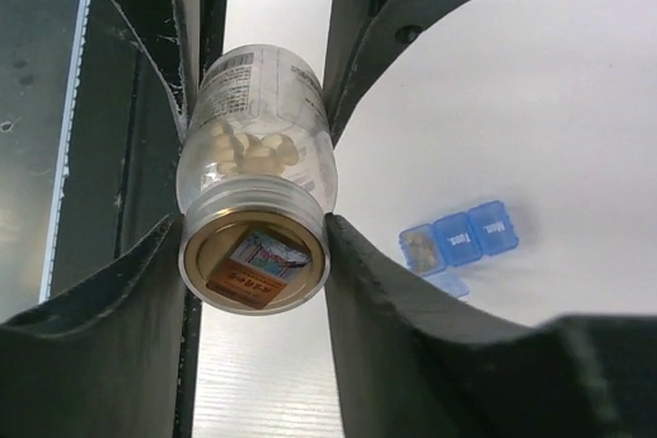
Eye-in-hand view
What does the pill bottle measure across?
A) 3.4 centimetres
B) 5.1 centimetres
B
At what distance from the camera does the pill bottle appear?
A) 7.2 centimetres
B) 13.1 centimetres
B
